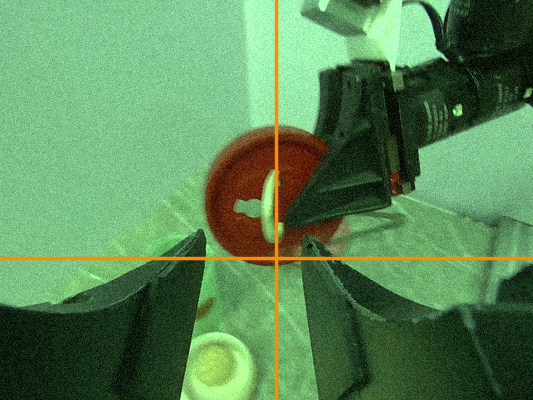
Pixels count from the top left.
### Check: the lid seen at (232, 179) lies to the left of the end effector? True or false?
True

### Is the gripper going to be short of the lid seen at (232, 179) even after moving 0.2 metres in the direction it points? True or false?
False

